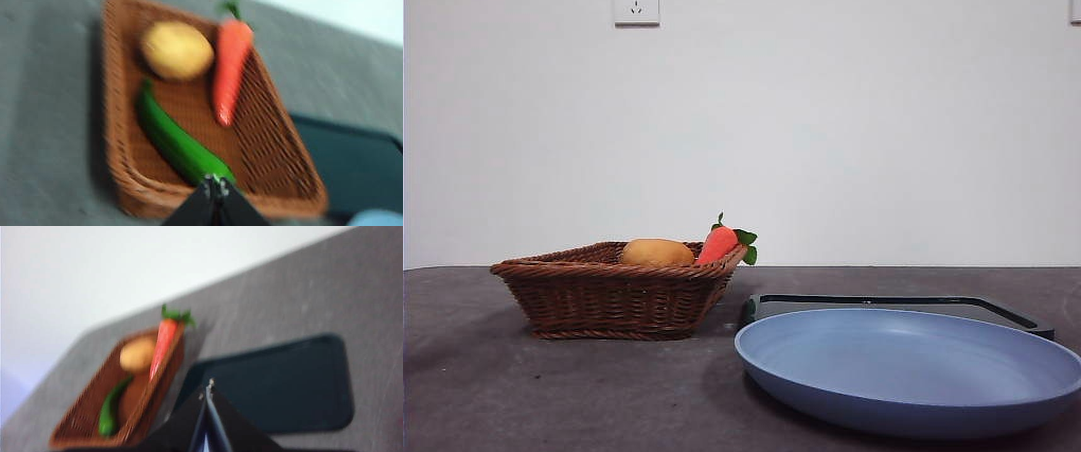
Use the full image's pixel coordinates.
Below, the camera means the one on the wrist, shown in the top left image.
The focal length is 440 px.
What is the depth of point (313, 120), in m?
0.602
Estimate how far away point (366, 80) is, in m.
0.813
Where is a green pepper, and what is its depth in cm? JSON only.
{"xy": [177, 141], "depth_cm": 39.0}
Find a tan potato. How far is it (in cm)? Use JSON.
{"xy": [175, 51], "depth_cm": 46.1}
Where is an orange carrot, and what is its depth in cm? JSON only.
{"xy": [231, 68], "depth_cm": 50.3}
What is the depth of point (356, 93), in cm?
75.1
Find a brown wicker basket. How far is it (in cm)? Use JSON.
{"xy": [118, 178], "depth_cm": 29.9}
